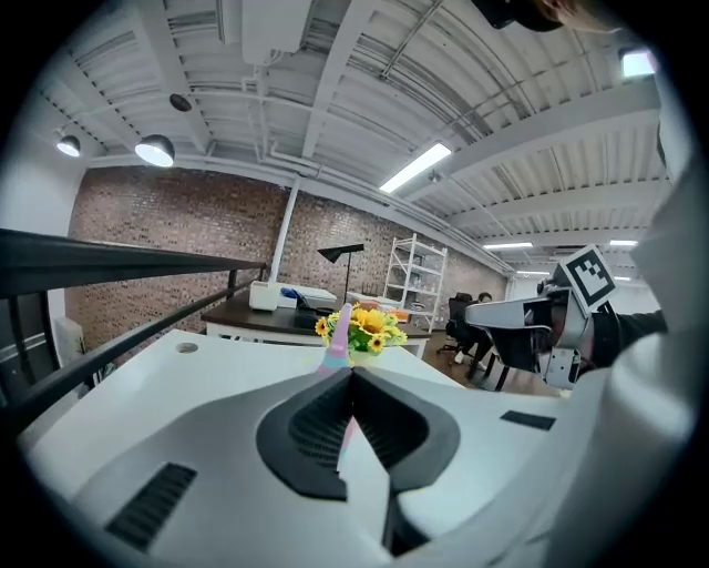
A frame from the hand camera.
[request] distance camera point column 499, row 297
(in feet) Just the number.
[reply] 16.9
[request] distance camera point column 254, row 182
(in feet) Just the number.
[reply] 7.6
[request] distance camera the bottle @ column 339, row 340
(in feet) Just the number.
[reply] 0.6
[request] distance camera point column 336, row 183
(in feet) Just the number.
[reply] 8.5
